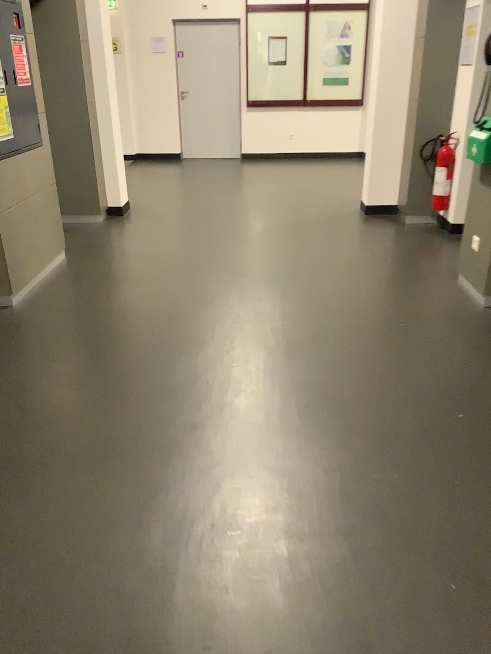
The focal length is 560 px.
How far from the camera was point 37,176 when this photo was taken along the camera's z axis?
3.66 m

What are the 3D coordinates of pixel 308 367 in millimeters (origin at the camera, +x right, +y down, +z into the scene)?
(318, 205, 2807)

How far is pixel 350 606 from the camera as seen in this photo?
5.15ft

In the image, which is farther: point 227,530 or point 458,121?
point 458,121

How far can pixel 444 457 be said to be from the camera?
7.08ft

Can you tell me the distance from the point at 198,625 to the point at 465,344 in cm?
212

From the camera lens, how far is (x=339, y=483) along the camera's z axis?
2030 millimetres

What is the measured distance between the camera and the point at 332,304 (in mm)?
3540

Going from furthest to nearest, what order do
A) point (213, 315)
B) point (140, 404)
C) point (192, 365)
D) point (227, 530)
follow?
1. point (213, 315)
2. point (192, 365)
3. point (140, 404)
4. point (227, 530)

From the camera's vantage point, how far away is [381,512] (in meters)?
1.89

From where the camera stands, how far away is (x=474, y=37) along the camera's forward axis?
4256mm

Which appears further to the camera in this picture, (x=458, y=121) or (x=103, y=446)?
(x=458, y=121)

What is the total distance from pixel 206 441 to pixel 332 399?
635mm

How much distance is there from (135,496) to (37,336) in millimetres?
1509

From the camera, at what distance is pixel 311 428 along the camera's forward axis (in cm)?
235

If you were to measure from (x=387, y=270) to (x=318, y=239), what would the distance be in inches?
36.0

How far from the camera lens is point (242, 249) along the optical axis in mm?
4598

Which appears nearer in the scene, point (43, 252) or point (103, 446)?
point (103, 446)

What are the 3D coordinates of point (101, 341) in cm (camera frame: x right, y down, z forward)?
(-80, 8, 309)

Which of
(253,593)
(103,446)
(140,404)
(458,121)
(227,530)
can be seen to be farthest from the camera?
(458,121)

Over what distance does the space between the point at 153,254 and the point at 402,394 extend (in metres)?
2.57

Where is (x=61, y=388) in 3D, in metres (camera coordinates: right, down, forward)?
(-0.87, 0.29, 2.64)

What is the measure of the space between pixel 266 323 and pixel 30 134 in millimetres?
1963
